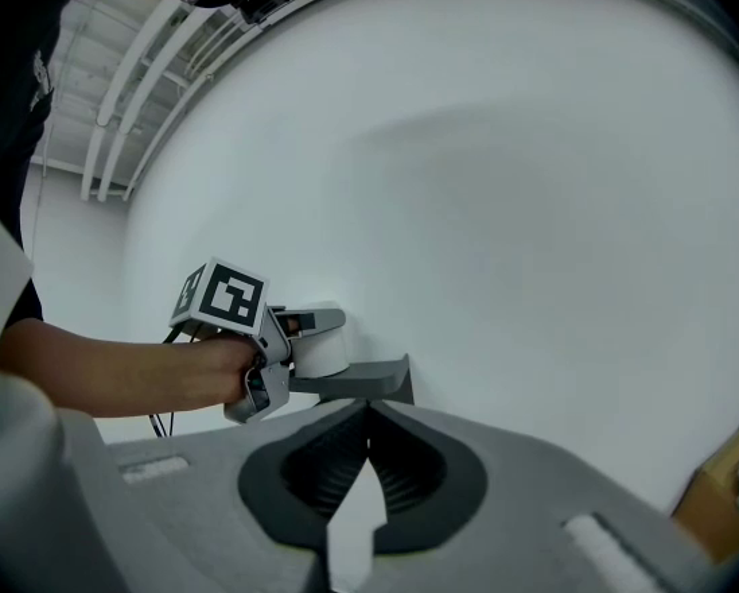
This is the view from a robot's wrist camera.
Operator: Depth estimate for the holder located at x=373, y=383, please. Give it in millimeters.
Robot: 227 millimeters.
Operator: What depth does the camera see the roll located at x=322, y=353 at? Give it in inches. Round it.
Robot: 10 inches.
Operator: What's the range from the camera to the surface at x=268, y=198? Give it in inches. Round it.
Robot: 15 inches.
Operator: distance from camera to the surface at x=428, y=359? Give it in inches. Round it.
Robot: 11 inches.
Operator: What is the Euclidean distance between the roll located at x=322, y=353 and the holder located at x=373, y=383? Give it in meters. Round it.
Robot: 0.08 meters.
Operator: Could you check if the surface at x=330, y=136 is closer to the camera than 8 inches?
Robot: No.
